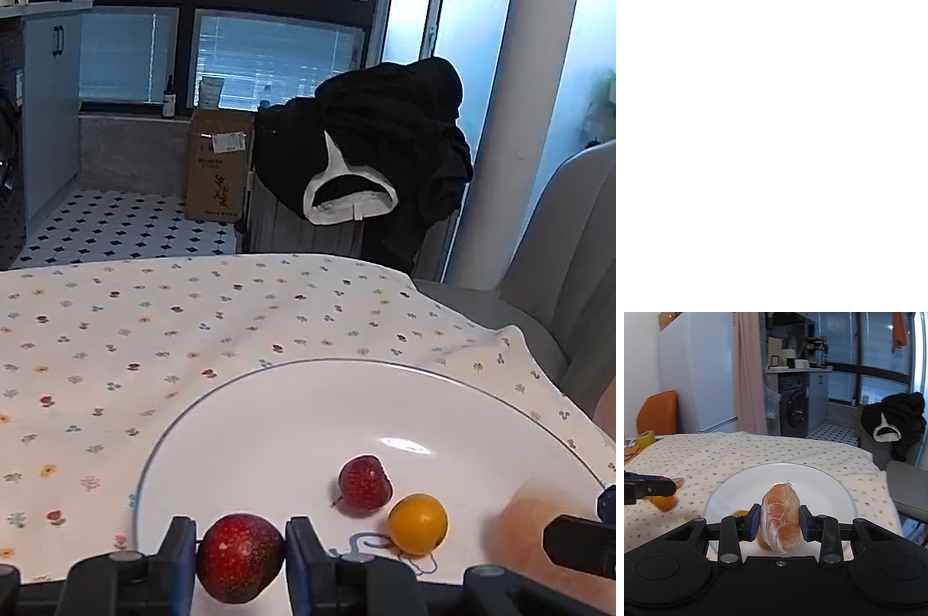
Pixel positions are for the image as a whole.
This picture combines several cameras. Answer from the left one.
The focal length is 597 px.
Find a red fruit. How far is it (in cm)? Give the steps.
Location: (238, 557)
Edges: (241, 513), (241, 604)
Size in the image = 604 − 513 = 91 px
Physical size ≈ 2.1 cm
Distance from the camera = focal length × physical size ÷ size in the image = 597 × 2.1 ÷ 91 = 13.8 cm
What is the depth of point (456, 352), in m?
0.361
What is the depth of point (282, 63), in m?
2.373
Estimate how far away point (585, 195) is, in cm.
95.2
